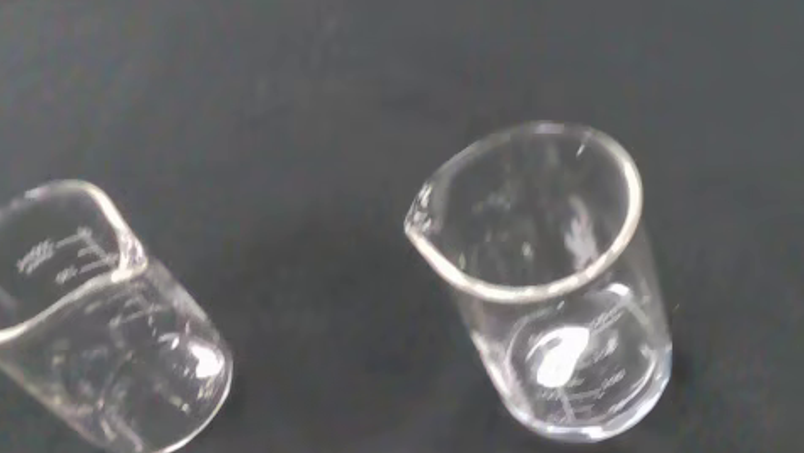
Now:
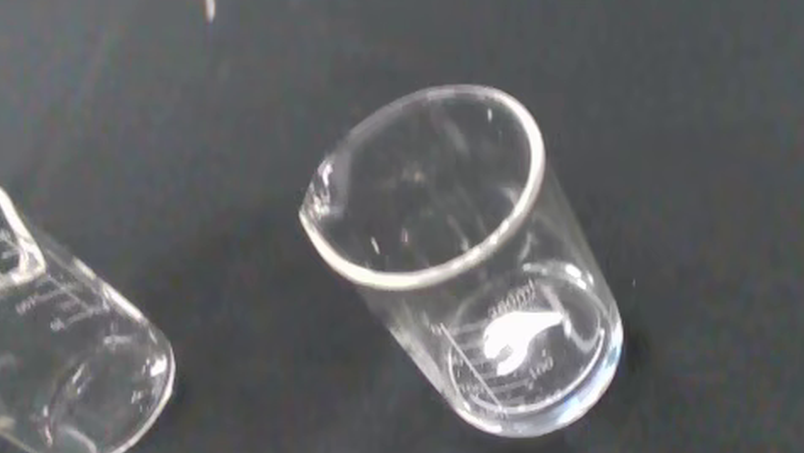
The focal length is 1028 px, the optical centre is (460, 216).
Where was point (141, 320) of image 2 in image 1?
[204, 320]
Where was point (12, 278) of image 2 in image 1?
[115, 274]
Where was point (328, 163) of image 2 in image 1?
[428, 185]
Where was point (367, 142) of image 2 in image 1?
[464, 167]
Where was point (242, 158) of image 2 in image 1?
[287, 170]
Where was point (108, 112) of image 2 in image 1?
[146, 118]
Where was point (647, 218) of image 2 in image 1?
[688, 248]
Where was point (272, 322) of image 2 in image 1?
[327, 327]
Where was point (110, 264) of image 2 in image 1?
hidden
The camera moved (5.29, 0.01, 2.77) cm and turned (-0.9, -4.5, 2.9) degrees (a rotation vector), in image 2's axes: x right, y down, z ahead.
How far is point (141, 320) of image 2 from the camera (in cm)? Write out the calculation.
In image 1: (204, 320)
Lens distortion: small
With the camera's turn undone = (204, 320) rotated by (0.9, 4.5, -2.9) degrees = (294, 313)
Parallax in x = 294 - 141 = 153 px
Pixels from centre = 294 - 460 = -166 px
Depth = (focal length * move right - pixels from centre * move ahead) / parallax = (1028 * 5.29 - (-166) * 2.77) / 153 = (5438.12 - (-459.82)) / 153 = 5897.94 / 153 = 38.5 cm
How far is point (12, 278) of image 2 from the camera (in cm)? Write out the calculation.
In image 1: (115, 274)
Lens distortion: small
With the camera's turn undone = (115, 274) rotated by (0.9, 4.5, -2.9) degrees = (206, 272)
Parallax in x = 206 - 12 = 194 px
Pixels from centre = 206 - 460 = -254 px
Depth = (focal length * move right - pixels from centre * move ahead) / parallax = (1028 * 5.29 - (-254) * 2.77) / 194 = (5438.12 - (-703.58)) / 194 = 6141.7 / 194 = 31.7 cm
